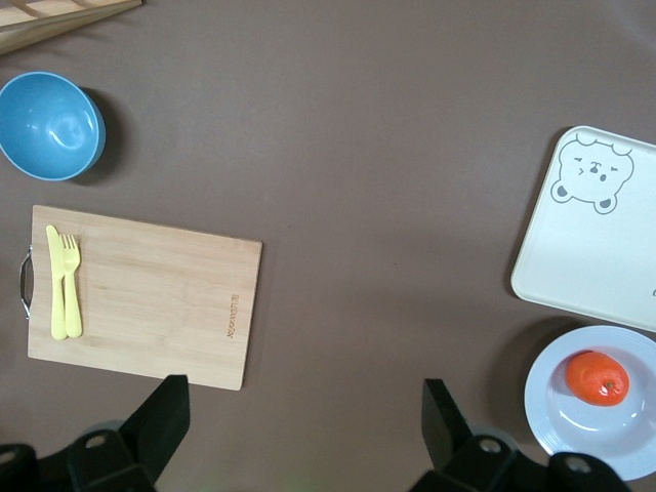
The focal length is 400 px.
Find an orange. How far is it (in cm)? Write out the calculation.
Location: (598, 379)
Endpoints: (597, 352), (597, 405)
Size in the image = 405 - 352 = 53 px
Actual size ≈ 7.9 cm
Distance from the camera = focal length * actual size / size in the image = 400 * 7.9 / 53 = 59.6 cm
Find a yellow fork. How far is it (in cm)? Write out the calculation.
Location: (72, 251)
Endpoints: (70, 234), (75, 337)
Size in the image = sqrt((75 - 70)^2 + (337 - 234)^2) = 103 px
Actual size ≈ 15.6 cm
Distance from the camera = focal length * actual size / size in the image = 400 * 15.6 / 103 = 60.6 cm
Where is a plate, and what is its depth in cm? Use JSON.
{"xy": [616, 435], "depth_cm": 65.6}
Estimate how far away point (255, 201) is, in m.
0.58
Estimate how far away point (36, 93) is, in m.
0.52
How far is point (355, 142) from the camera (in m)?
0.57
